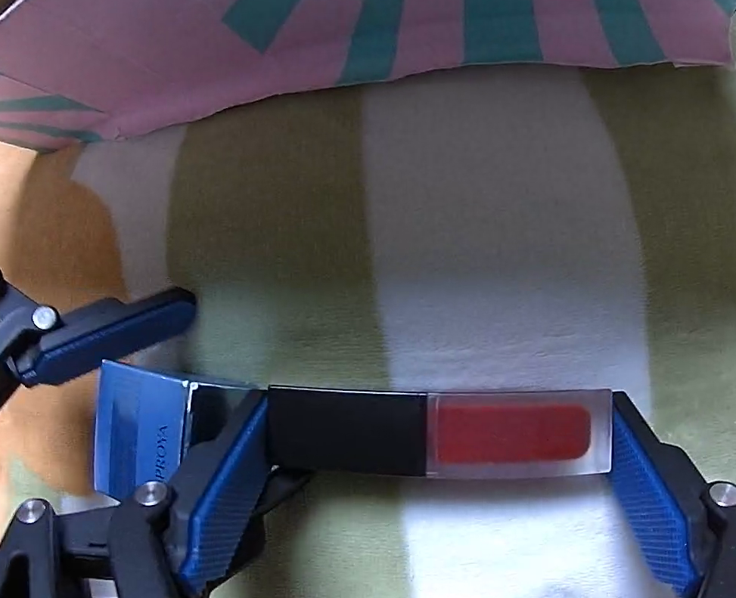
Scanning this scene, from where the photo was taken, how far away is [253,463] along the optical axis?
9.7 cm

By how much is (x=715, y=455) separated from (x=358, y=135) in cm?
13.0

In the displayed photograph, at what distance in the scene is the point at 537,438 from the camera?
8.9 cm

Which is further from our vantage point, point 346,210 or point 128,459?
point 346,210

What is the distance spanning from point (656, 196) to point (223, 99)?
5.20 inches

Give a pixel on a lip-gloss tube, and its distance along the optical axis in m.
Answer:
[437,436], 0.094 m

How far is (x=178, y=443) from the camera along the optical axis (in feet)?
0.32

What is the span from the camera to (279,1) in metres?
0.09

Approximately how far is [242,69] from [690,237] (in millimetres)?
132

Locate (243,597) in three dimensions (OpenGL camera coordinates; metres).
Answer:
(-0.040, -0.087, -0.111)

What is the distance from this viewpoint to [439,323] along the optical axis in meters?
0.11

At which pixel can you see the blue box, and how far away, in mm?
[131,423], 100 mm

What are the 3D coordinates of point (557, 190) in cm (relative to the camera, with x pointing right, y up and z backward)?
(4.8, 2.8, -10.8)

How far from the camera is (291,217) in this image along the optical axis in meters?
0.13

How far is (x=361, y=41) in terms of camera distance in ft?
0.35

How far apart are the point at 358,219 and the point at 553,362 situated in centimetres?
6.2

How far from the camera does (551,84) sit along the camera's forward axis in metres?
0.11

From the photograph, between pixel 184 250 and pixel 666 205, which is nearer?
pixel 666 205

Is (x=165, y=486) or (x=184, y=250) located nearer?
(x=165, y=486)
